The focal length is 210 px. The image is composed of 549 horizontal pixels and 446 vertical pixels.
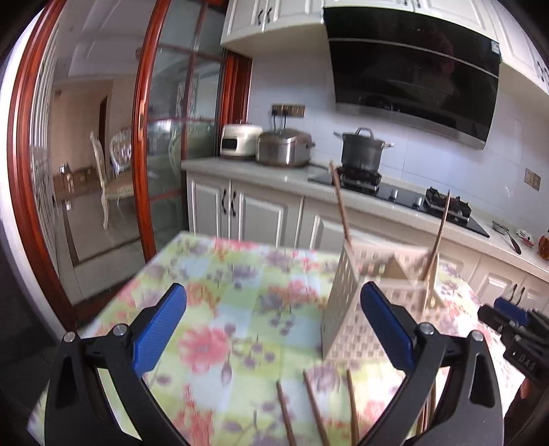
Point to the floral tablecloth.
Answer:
[236, 274]

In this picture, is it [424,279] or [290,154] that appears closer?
[424,279]

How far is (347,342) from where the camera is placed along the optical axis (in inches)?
8.33

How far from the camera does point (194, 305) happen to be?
311 millimetres

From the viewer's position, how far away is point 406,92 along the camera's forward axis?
74.7cm

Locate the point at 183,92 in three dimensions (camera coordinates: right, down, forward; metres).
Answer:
(-0.597, -0.884, 1.113)

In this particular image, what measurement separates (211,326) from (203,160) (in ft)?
3.908

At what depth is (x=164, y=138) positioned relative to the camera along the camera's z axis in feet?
3.761

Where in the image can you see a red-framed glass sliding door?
(144, 154)

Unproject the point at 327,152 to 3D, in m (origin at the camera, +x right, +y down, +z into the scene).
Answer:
(0.341, -0.466, 1.262)

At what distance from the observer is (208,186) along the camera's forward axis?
1097 mm

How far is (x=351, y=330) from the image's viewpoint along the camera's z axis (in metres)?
0.202

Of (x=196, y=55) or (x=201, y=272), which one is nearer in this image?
(x=201, y=272)

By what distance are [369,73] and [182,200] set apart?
144.8 cm

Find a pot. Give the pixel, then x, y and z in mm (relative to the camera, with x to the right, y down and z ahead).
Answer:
[362, 149], at (385, -334, 825)

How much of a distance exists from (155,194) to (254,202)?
29.29 inches

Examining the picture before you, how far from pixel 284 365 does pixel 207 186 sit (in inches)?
40.35

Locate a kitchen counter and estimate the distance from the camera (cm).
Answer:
(260, 171), 95.4 cm

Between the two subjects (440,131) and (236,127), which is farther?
(236,127)

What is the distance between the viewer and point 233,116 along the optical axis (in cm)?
148.1

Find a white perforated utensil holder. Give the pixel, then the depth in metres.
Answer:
(341, 298), 0.218 metres

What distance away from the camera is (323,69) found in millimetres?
1069
